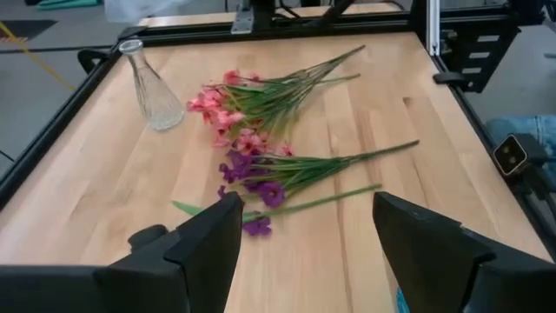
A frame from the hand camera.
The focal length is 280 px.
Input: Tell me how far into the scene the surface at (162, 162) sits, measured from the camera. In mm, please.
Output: 451 mm
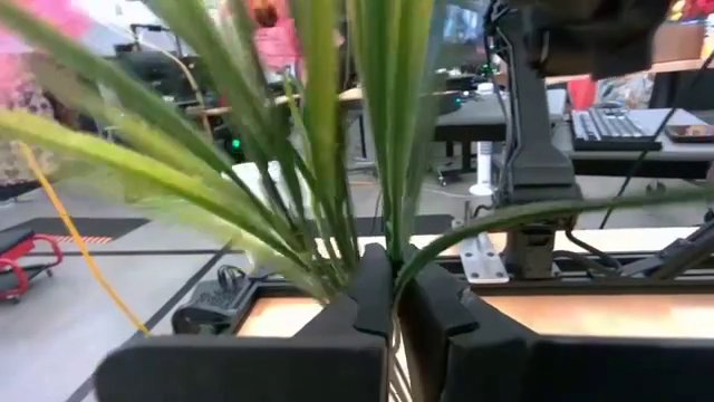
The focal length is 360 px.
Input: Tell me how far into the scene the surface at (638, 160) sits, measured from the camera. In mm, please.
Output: 724 mm
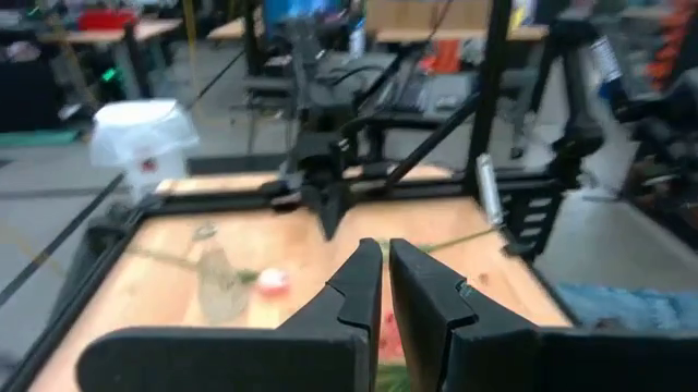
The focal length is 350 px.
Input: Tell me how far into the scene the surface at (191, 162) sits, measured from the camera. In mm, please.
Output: 2847 mm
